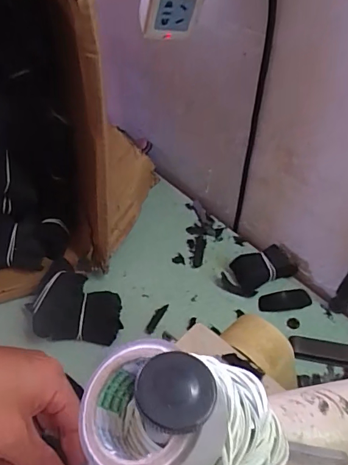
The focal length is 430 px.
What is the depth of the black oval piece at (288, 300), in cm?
54.0
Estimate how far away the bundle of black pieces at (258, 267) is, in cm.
55.1
